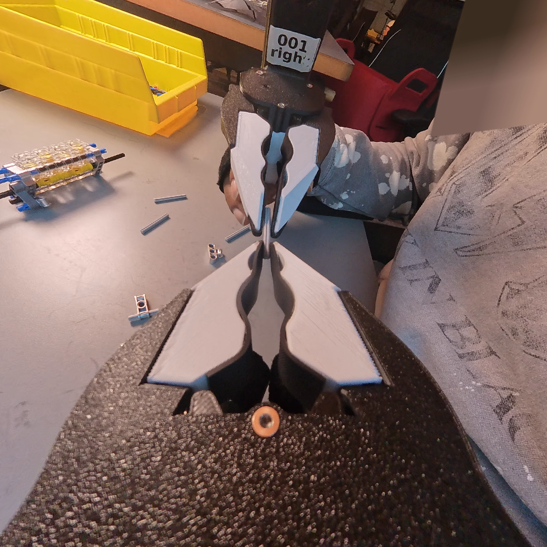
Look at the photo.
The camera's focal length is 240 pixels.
Is the surface at x=226, y=40 in front of the grey bench at x=62, y=278, as seen from the camera?
No.

How far is the surface at x=296, y=121 from me, looking through this camera (meters)?
0.197

Which is at a greater distance from the camera, the surface at x=85, y=272 or the surface at x=94, y=72?
surface at x=94, y=72

What's the range from the camera to the surface at x=270, y=23 (meters)?
0.174

Ranking the surface at x=515, y=275 and the surface at x=390, y=243 by distance from the camera, which comes out farther?
surface at x=390, y=243

